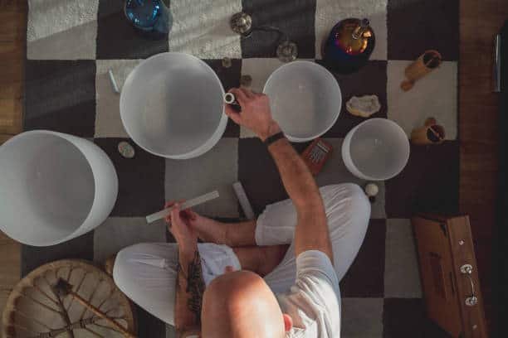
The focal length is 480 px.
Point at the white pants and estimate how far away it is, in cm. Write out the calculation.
Position in the image: (270, 230)
Endpoints: (118, 285), (369, 215)
Span in the image = sqrt((369 - 118)^2 + (285 - 215)^2) = 261 px
True span: about 76.0 cm
Depth = focal length * true span / span in the image = 480 * 76.0 / 261 = 139.8 cm
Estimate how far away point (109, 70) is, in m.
1.585
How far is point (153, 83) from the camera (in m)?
1.516
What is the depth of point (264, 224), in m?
1.473
